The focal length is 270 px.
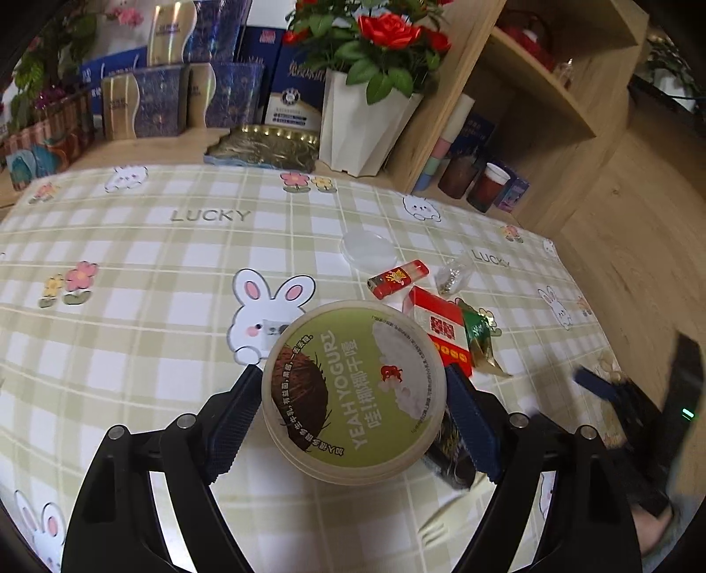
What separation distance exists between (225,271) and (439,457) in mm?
234

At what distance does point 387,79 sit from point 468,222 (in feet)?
0.959

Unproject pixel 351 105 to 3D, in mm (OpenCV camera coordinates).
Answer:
(1, -299, 357)

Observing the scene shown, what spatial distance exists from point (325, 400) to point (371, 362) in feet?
0.088

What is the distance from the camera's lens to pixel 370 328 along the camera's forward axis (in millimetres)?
127

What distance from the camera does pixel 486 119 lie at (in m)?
0.658

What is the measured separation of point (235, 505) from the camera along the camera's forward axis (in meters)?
0.118

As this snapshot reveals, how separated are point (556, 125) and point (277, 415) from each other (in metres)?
0.868

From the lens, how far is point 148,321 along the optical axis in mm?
173

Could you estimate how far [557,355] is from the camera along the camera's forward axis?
1.010 ft

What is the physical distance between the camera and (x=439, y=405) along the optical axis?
0.351 ft

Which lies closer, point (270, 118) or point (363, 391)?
point (363, 391)

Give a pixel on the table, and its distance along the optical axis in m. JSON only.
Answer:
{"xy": [133, 265], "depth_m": 0.195}

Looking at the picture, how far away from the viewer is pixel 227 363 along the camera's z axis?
17.8cm

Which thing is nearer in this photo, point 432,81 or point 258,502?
point 258,502

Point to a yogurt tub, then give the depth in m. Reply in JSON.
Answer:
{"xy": [353, 390], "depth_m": 0.111}

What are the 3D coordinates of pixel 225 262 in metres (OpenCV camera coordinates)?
(-0.118, -0.029, 0.235)

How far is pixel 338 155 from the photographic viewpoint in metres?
0.448
